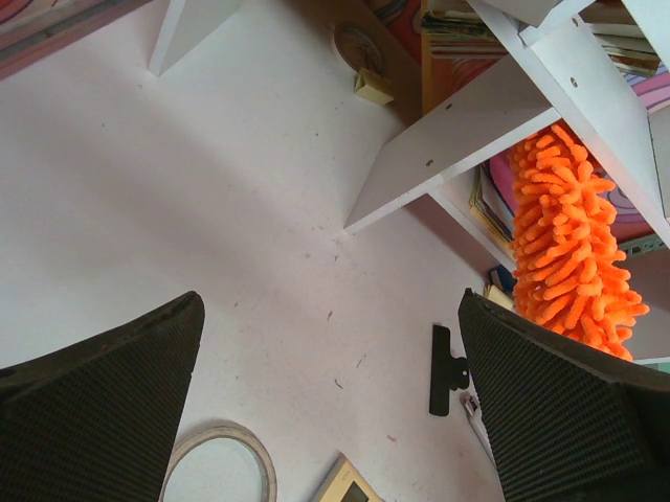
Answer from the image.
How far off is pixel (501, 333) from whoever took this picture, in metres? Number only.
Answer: 0.11
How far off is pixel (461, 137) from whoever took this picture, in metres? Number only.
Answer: 0.36
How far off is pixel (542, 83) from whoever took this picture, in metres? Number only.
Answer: 0.27
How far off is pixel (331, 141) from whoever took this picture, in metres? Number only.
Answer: 0.49
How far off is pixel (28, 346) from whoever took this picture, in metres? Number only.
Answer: 0.26
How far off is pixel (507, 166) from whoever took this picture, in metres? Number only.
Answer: 0.42
